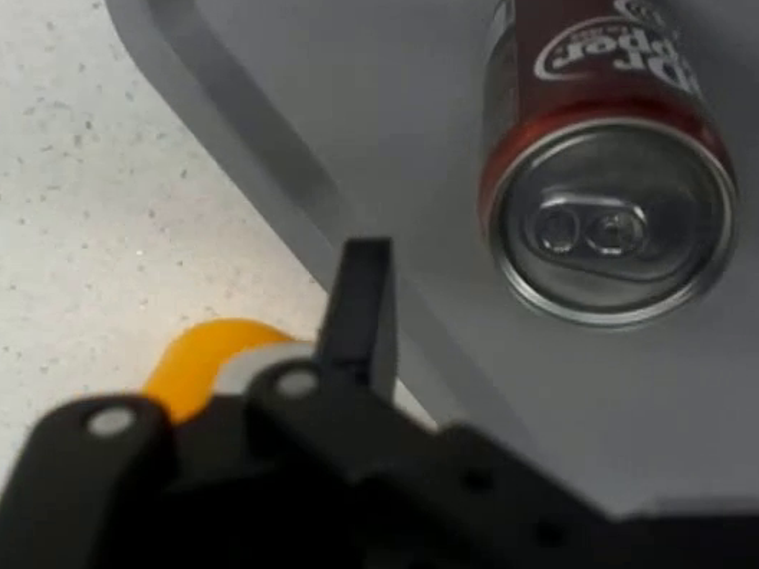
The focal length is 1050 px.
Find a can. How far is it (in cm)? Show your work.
Location: (607, 187)
Opposite edges: (478, 187), (703, 101)
Span in the image = sqrt((703 - 478)^2 + (187 - 101)^2) = 241 px
Actual span ≈ 5.2 cm
Depth = focal length * actual span / span in the image = 1050 * 5.2 / 241 = 22.7 cm
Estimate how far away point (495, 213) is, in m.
0.223
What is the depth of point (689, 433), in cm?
39.2
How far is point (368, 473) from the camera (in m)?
0.095
